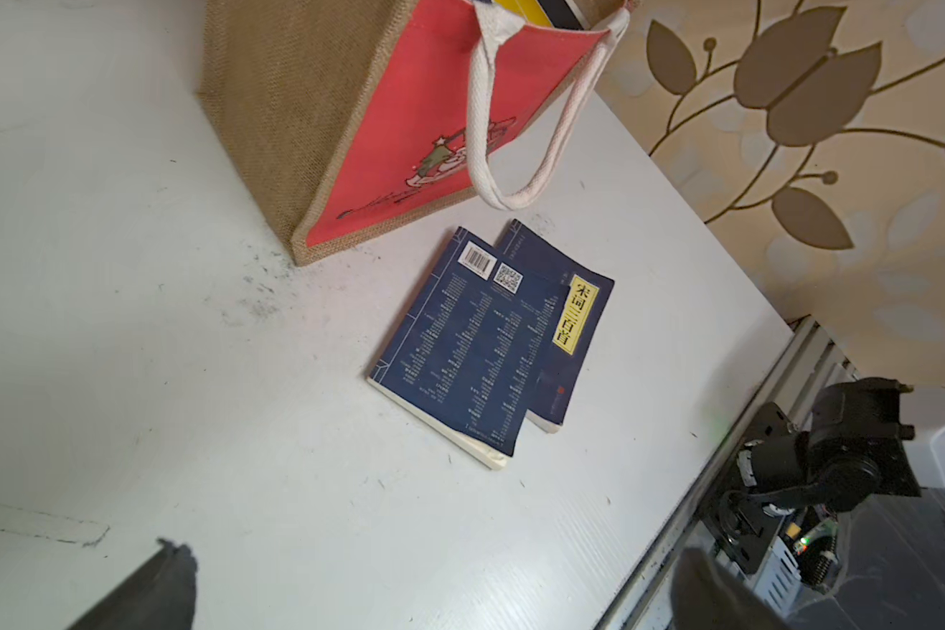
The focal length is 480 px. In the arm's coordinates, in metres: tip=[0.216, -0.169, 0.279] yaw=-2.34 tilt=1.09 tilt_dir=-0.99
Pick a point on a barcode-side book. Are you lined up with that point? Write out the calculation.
Barcode-side book: pixel (463, 342)
Where the gripper would land if lowered straight down: (276, 613)
Error right in the image ≈ 0.125 m
Error up in the image ≈ 0.190 m
Image right, in the arm's axes = (cos(yaw), sin(yaw)) = (cos(-2.34), sin(-2.34)) = (-0.696, -0.718)
Image up, in the arm's axes = (-sin(yaw), cos(yaw)) = (0.718, -0.696)
Move = error right * image right + error up * image up = 0.125 * (-0.696, -0.718) + 0.190 * (0.718, -0.696) = (0.049, -0.222) m
Target = tip + move = (0.216, -0.169) + (0.049, -0.222) = (0.265, -0.391) m
Length of the move = sqrt(0.049^2 + (-0.222)^2) = 0.227 m
Lined up (within 0.02 m)? 0.227 >= 0.02, so no
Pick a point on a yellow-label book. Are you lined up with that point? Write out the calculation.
Yellow-label book: pixel (575, 318)
Where the gripper would land if lowered straight down: (276, 613)
Error right in the image ≈ 0.249 m
Error up in the image ≈ 0.237 m
Image right, in the arm's axes = (cos(yaw), sin(yaw)) = (cos(-2.34), sin(-2.34)) = (-0.696, -0.718)
Image up, in the arm's axes = (-sin(yaw), cos(yaw)) = (0.718, -0.696)
Move = error right * image right + error up * image up = 0.249 * (-0.696, -0.718) + 0.237 * (0.718, -0.696) = (-0.003, -0.344) m
Target = tip + move = (0.216, -0.169) + (-0.003, -0.344) = (0.213, -0.513) m
Length of the move = sqrt((-0.003)^2 + (-0.344)^2) = 0.344 m
Lined up (within 0.02 m)? 0.344 >= 0.02, so no
